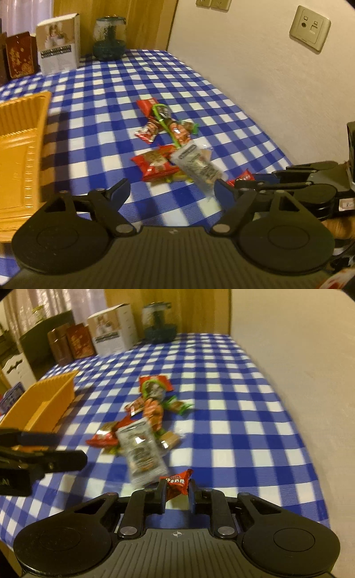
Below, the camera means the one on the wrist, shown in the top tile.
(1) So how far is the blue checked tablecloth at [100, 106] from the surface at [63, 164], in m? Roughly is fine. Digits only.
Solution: 0.16
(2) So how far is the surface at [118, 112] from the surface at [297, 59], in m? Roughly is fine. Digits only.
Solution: 0.40
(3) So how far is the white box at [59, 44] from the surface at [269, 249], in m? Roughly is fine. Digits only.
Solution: 0.59
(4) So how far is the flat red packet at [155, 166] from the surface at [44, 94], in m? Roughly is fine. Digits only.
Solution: 0.25
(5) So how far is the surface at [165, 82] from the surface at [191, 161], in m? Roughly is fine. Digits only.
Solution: 0.31
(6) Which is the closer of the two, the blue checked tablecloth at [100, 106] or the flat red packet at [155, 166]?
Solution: flat red packet
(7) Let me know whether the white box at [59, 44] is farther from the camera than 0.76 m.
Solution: No.
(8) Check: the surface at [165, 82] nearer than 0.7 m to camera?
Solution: Yes.
